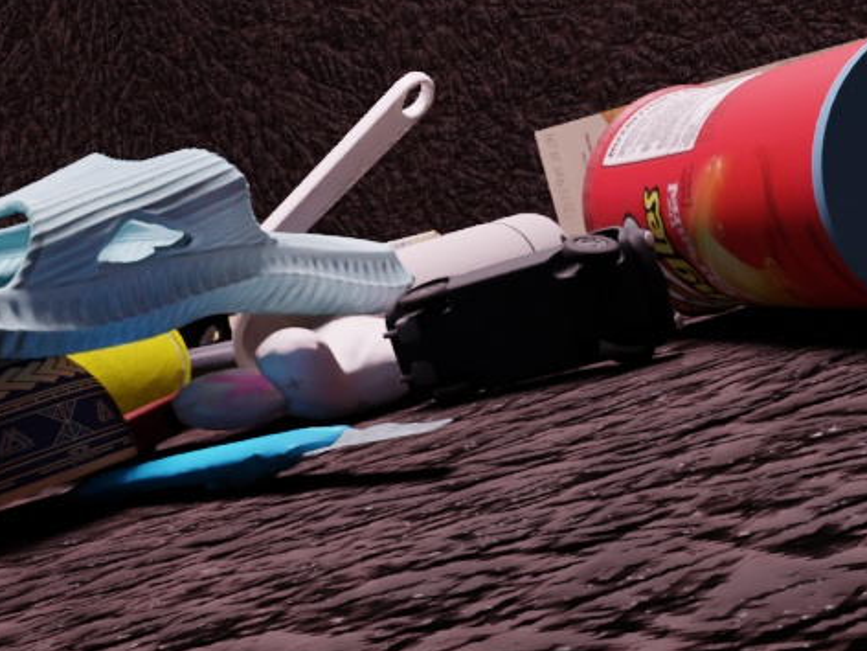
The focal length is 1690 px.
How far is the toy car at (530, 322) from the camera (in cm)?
57.9
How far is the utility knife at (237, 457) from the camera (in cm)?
51.7
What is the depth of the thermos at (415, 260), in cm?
83.6
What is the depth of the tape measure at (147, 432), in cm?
70.5
